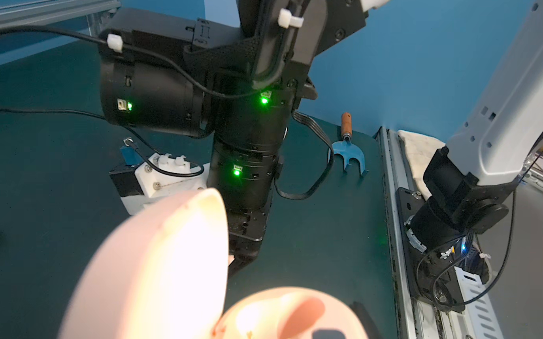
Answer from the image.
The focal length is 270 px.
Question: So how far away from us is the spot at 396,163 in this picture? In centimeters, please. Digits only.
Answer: 53.1

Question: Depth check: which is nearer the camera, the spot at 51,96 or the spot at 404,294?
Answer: spot at 404,294

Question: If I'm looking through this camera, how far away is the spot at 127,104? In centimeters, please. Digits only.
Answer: 16.8

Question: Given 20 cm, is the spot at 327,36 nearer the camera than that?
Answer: yes

